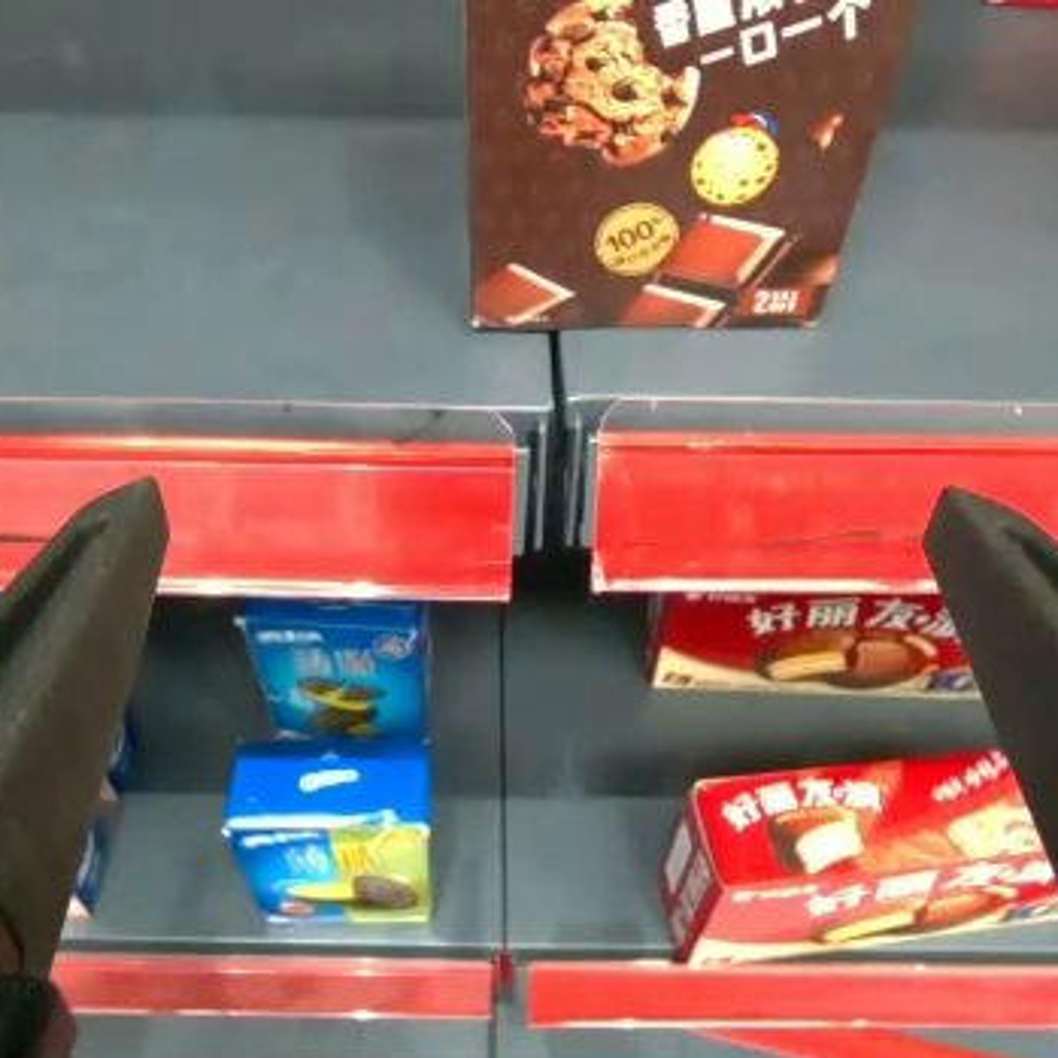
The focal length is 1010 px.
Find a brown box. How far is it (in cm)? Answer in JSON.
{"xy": [674, 116], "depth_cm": 21.3}
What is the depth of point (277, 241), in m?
0.288
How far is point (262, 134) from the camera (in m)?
0.326
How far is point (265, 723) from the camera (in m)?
0.608
